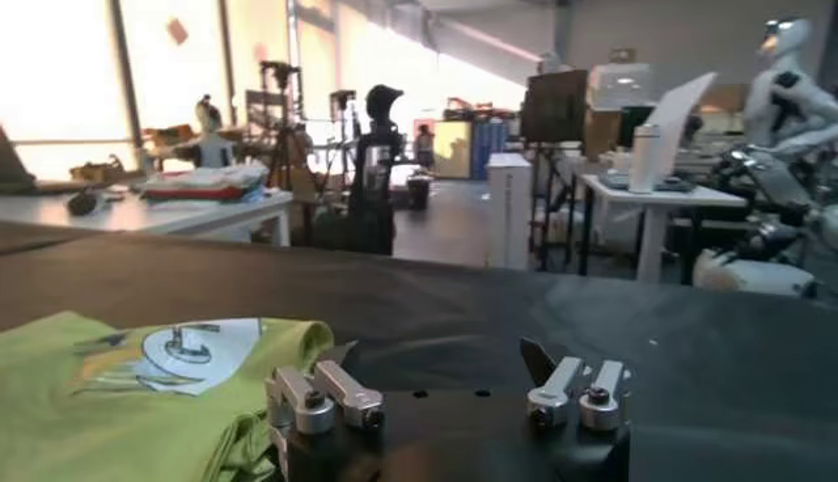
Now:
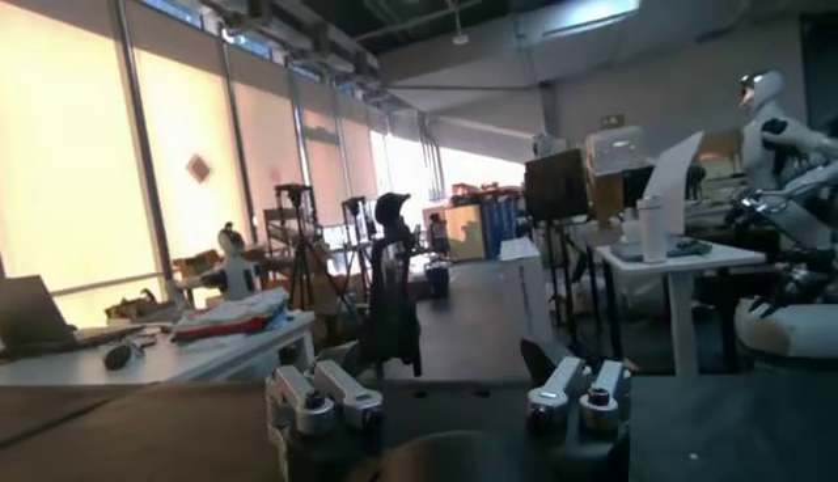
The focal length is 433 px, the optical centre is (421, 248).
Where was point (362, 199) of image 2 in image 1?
[352, 93]
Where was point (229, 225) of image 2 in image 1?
[207, 98]
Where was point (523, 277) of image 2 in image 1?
[509, 185]
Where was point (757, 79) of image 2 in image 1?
[784, 26]
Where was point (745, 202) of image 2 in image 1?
[736, 154]
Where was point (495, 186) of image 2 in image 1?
[490, 106]
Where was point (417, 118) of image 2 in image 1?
[420, 16]
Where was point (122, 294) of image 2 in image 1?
[88, 156]
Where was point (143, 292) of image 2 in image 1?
[110, 157]
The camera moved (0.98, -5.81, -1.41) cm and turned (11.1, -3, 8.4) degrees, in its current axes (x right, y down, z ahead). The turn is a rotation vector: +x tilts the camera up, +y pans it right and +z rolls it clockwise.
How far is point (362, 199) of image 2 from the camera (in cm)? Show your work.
Match in image 1: (352, 93)
Lens distortion: small
Without the rotation = (352, 93) rotated by (-11.1, 3, -8.4) degrees = (363, 192)
Parallax in y = 192 - 199 = -7 px, too small to triangulate
Estimated depth: about 392.4 cm
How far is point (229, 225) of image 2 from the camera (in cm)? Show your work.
Match in image 1: (207, 98)
Lens distortion: small
Without the rotation = (207, 98) rotated by (-11.1, 3, -8.4) degrees = (230, 218)
Parallax in y = 218 - 225 = -7 px, too small to triangulate
Estimated depth: about 310.2 cm
